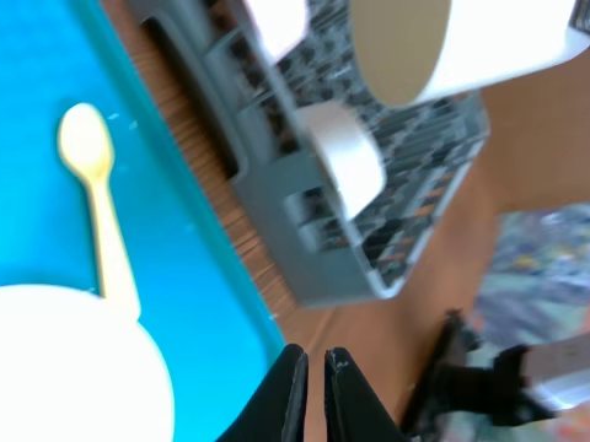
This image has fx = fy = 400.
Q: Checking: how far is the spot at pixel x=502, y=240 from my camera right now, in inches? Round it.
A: about 40 inches
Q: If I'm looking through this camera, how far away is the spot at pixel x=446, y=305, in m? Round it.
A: about 0.68 metres
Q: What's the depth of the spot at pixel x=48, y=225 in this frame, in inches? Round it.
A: about 11 inches
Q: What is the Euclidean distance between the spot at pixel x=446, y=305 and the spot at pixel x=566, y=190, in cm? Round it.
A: about 45 centimetres
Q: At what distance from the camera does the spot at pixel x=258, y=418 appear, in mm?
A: about 61 millimetres
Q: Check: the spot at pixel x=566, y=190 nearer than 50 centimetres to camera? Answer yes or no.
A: no
